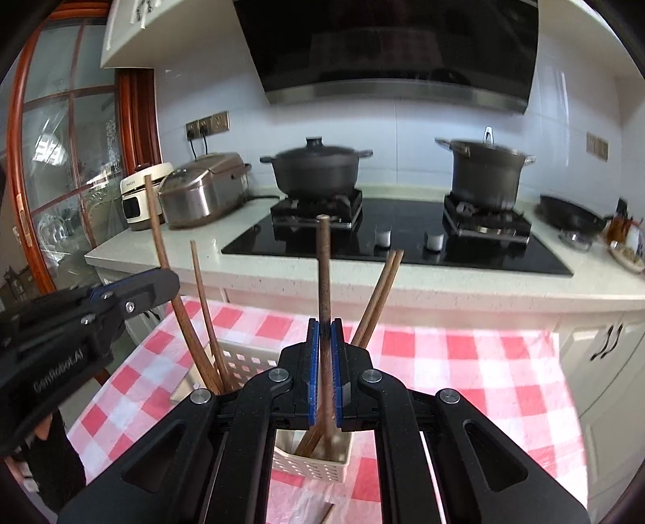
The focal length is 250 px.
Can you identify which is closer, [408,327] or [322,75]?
[408,327]

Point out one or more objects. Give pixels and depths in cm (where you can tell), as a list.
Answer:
- darker chopstick [323,262]
- basket [311,464]: 15.8 cm

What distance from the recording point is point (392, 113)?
2.407ft

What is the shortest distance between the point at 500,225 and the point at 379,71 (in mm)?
561

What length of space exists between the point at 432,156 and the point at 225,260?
2.500ft

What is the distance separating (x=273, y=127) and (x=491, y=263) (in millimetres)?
879

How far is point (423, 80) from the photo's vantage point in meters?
0.56

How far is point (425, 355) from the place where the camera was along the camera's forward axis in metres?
0.36

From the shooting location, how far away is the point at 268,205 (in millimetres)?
852

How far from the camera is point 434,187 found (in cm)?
82.4

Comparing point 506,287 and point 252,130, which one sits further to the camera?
point 252,130

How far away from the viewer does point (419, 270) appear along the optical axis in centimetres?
40.8

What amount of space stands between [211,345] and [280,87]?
816 mm

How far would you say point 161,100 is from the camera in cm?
87.1

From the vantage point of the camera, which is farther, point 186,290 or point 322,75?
point 322,75

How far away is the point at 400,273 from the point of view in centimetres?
40.7

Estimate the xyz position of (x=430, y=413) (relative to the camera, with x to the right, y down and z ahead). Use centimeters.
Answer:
(3.6, 5.0, 6.8)

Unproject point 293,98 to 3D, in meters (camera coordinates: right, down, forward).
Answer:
(-0.104, -0.573, 0.706)
